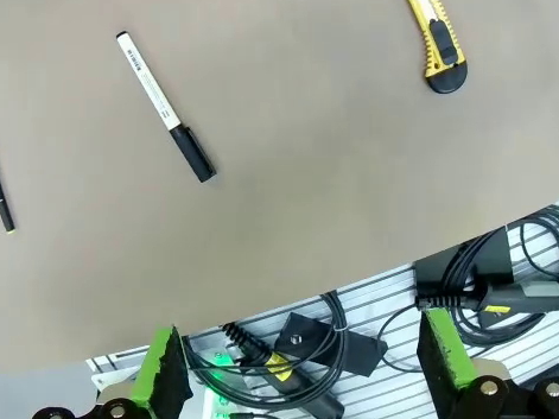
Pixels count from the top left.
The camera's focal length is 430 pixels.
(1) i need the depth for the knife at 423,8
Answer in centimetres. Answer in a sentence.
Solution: I'd estimate 30 centimetres.
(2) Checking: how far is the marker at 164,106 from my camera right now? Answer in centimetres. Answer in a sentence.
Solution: The depth is 32 centimetres.
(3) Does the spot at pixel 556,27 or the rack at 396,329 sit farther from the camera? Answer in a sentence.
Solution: My answer is the rack at 396,329.
